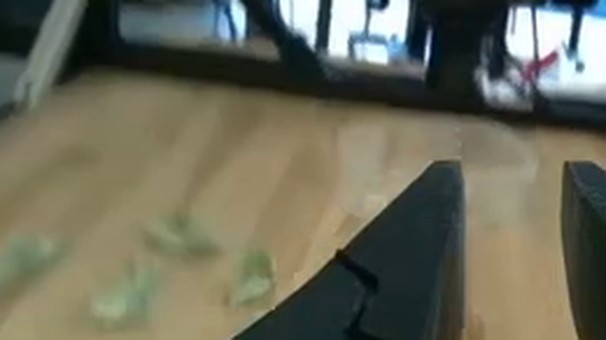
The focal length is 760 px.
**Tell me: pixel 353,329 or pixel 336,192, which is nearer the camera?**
pixel 353,329

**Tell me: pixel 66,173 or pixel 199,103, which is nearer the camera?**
pixel 66,173

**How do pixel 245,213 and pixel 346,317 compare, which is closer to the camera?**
pixel 346,317

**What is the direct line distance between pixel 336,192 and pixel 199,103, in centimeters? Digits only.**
22

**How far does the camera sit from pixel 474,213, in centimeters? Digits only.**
55

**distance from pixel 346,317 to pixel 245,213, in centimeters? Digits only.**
48

